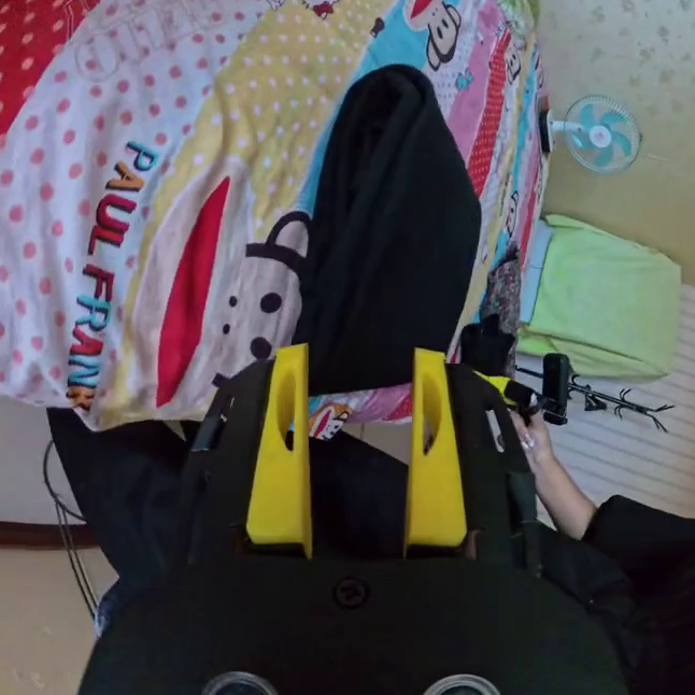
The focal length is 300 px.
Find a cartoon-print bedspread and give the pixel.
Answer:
(58, 152)

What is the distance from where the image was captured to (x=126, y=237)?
0.588 feet

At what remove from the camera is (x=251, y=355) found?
29.8cm

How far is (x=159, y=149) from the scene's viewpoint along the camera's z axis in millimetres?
173

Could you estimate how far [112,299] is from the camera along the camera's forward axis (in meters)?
0.18

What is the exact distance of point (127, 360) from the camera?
20.3 cm

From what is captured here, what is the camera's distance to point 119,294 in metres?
0.19

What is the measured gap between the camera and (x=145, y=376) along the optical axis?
21.9cm
